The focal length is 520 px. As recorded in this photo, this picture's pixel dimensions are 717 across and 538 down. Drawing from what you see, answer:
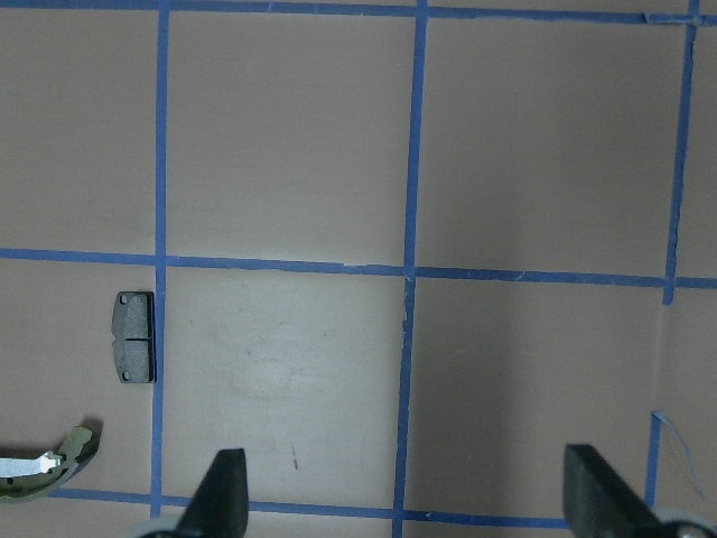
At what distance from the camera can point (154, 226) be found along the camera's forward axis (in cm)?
50.0

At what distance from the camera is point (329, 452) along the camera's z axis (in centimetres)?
50.8

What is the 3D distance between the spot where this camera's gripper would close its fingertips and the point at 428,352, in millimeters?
342

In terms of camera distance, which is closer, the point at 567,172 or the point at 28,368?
the point at 567,172

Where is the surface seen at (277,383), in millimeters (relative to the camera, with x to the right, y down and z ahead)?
(-82, 110, 506)

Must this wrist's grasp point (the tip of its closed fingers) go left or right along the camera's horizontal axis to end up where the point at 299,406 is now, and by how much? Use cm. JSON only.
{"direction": "left", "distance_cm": 7.3}

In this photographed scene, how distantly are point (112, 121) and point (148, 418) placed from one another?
0.290 metres

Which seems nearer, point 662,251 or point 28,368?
point 662,251

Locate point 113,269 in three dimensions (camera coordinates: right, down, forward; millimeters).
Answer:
(-240, -2, 504)

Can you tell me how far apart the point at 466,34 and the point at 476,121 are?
3.14 inches

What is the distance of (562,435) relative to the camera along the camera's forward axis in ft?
1.632

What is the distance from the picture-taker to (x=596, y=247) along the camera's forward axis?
0.484 metres

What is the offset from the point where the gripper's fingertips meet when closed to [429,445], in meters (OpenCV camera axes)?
(0.054, 0.111, 0.343)

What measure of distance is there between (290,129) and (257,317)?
0.597 ft

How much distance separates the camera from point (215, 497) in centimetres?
11.9

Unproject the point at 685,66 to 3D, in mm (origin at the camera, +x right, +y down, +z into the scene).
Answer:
(295, -186, 471)

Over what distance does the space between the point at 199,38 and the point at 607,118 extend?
15.18 inches

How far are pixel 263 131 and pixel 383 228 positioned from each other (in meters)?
0.145

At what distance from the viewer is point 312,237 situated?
0.495 meters

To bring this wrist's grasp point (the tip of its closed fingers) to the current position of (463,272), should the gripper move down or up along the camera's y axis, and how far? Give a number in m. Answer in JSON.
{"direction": "up", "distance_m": 0.056}

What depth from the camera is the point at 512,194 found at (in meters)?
0.485

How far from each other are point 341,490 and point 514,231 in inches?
11.87

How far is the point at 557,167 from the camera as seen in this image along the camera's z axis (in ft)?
1.580

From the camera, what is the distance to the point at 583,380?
1.618 ft
